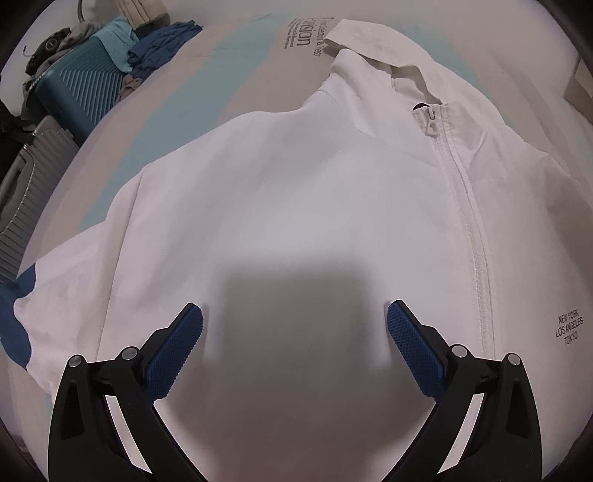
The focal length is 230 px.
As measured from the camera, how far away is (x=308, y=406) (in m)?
0.09

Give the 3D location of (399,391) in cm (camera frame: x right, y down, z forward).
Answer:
(5.4, 7.7, 9.2)

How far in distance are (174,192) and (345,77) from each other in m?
0.21

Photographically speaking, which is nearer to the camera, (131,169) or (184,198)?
(184,198)

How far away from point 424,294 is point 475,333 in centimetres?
4.4

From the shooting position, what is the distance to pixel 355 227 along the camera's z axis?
0.424 ft

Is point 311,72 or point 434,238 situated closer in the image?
point 434,238

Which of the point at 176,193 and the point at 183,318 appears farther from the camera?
the point at 176,193

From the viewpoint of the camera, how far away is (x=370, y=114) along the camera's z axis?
0.543 ft

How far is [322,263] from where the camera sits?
12.1 cm

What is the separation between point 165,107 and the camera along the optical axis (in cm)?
26.1

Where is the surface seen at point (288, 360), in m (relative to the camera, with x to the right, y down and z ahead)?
(-0.004, 0.057, 0.101)

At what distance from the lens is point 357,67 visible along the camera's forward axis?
0.21 meters

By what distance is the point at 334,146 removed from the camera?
0.502ft

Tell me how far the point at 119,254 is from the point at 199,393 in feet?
0.32

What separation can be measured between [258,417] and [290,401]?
20 mm

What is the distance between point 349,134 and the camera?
0.16 metres

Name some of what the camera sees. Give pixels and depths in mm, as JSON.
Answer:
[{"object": "bed", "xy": [230, 67], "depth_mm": 291}, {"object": "white jacket", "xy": [297, 193], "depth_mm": 142}]
